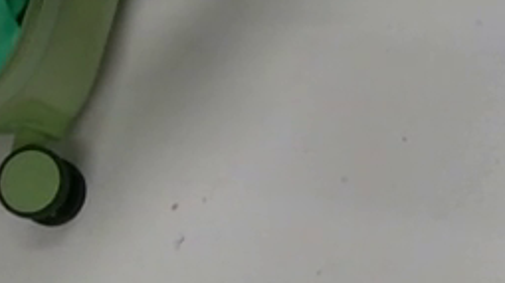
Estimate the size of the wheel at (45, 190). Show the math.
True size: about 6.8 cm
Endpoints: (2, 165), (80, 211)
Apparent size = sqrt((80 - 2)^2 + (211 - 165)^2) = 91 px
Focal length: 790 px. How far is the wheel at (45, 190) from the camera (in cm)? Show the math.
Depth = focal length * true size / apparent size = 790 * 6.8 / 91 = 59.0 cm
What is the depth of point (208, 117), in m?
0.574
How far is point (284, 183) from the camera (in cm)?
53.4
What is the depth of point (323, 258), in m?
0.509
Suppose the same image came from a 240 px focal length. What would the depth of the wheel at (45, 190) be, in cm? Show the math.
Depth = focal length * true size / apparent size = 240 * 6.8 / 91 = 17.9 cm
